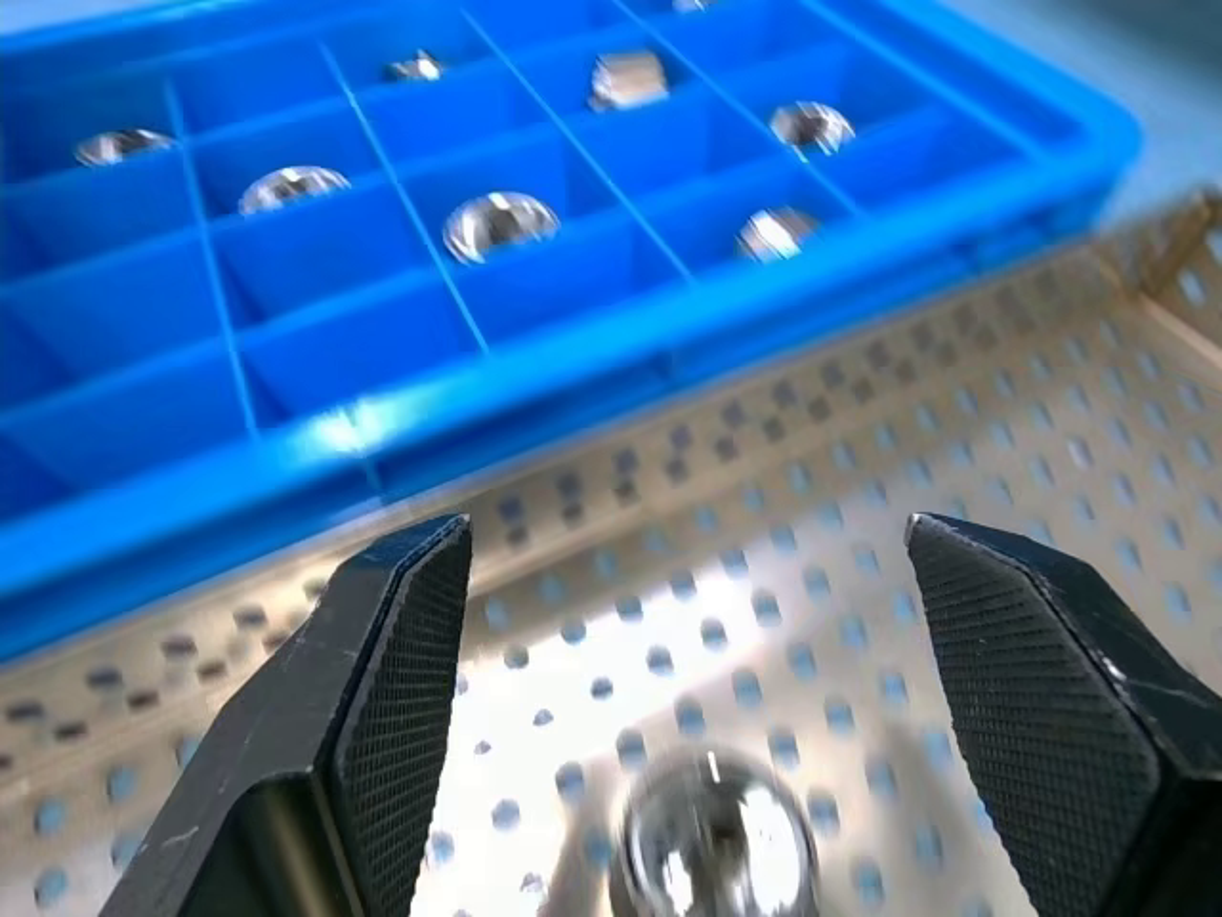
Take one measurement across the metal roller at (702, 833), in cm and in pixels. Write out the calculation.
True size ≈ 3.3 cm
Endpoints: (621, 833), (808, 833)
Apparent size = 808 - 621 = 187 px
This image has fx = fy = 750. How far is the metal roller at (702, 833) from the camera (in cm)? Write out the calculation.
Depth = focal length * true size / apparent size = 750 * 3.3 / 187 = 13.2 cm
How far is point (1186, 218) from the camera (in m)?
0.218
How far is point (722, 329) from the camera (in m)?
0.173
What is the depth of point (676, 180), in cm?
25.5
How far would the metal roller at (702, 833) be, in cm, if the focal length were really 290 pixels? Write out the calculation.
Depth = focal length * true size / apparent size = 290 * 3.3 / 187 = 5.1 cm
